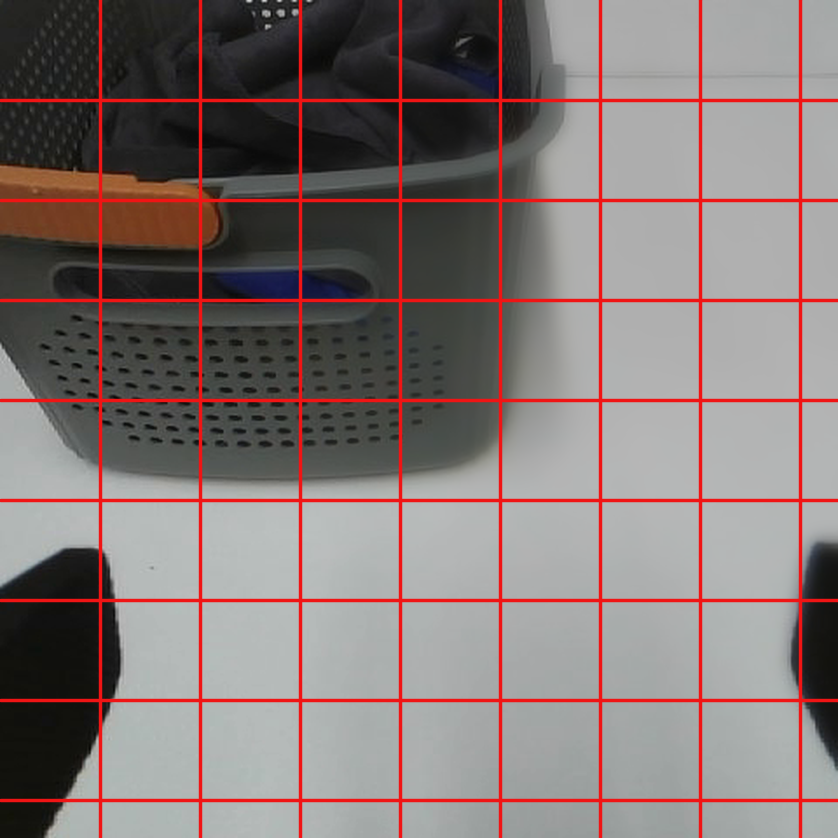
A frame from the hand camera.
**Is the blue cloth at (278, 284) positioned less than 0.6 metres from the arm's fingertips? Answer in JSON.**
{"answer": true}

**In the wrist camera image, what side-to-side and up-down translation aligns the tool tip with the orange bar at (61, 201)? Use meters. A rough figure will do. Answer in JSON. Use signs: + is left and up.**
{"left_m": 0.13, "up_m": 0.03}

